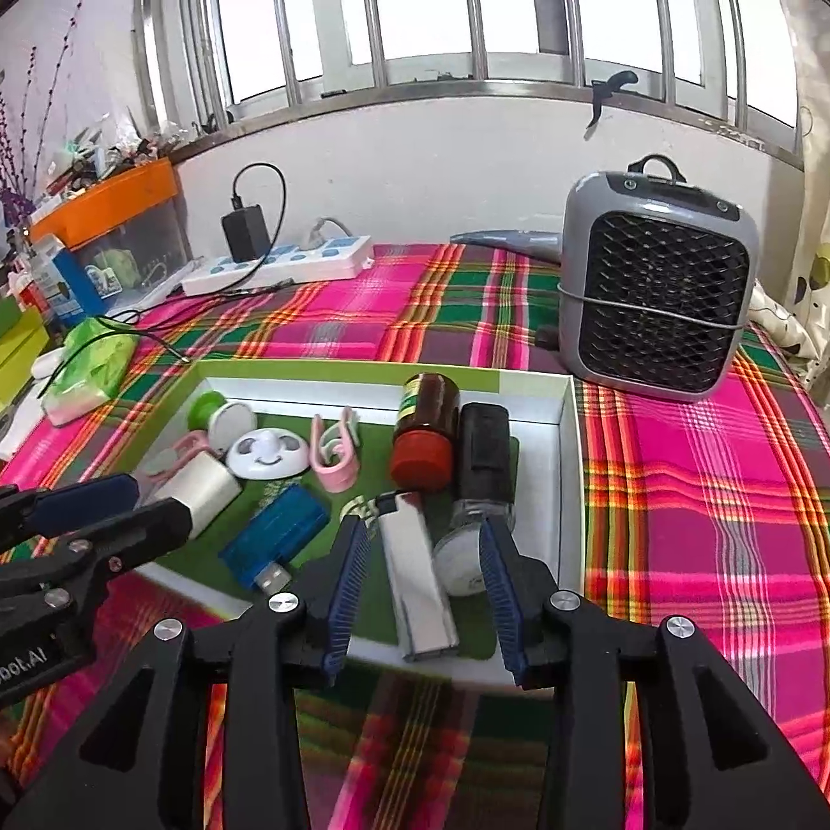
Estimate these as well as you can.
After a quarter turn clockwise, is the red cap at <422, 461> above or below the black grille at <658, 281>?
above

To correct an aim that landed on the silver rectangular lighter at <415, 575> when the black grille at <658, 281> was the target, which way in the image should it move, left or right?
right

